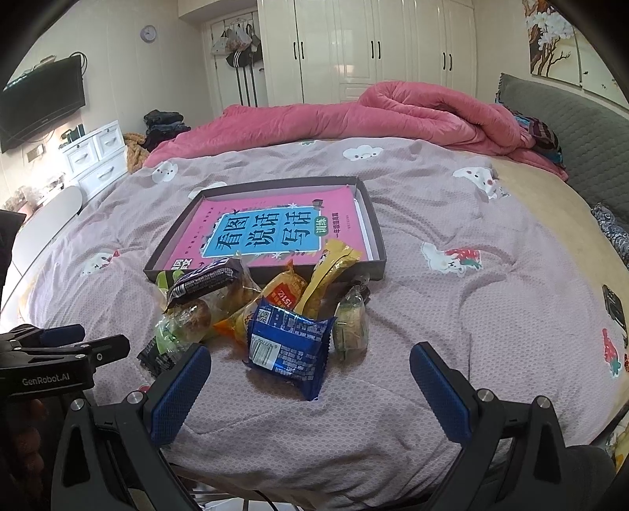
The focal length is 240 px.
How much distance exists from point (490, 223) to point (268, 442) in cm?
42.8

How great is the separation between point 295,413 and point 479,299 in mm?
226

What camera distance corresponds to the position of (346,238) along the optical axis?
320 millimetres

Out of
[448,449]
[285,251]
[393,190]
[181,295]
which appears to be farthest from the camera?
[393,190]

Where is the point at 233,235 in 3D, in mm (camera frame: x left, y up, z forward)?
(118, 60, 348)

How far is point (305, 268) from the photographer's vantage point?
248 millimetres

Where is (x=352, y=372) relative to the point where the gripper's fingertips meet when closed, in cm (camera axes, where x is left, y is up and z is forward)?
(-3.3, -4.5, 6.0)

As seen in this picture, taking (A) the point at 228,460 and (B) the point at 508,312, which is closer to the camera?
(A) the point at 228,460

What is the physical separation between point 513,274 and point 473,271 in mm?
75

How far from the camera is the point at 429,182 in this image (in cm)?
40.1

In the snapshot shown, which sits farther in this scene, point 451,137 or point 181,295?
point 451,137

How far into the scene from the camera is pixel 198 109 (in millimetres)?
2340

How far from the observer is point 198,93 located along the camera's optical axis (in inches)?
87.81

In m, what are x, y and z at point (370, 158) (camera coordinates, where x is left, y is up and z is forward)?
(-0.133, 0.263, 0.489)

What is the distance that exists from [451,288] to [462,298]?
0.018 meters

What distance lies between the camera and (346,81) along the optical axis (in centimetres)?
193.2

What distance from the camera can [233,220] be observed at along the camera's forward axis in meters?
0.380

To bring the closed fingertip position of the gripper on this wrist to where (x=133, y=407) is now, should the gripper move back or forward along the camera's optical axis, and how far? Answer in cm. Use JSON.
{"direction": "back", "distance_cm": 7.6}

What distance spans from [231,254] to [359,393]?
0.782 feet

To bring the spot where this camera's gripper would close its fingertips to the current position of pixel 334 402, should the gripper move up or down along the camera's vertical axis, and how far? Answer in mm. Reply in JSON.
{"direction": "down", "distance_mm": 65}

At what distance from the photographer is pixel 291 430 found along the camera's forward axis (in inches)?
6.31

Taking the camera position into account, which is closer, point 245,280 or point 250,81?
point 245,280

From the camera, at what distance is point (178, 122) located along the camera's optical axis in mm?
1718

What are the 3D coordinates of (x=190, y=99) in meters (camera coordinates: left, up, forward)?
(1.510, 2.190, 2.127)

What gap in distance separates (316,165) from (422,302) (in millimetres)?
393

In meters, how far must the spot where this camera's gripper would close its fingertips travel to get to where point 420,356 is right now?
0.058

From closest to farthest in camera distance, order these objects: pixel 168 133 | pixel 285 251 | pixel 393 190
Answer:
pixel 285 251
pixel 393 190
pixel 168 133
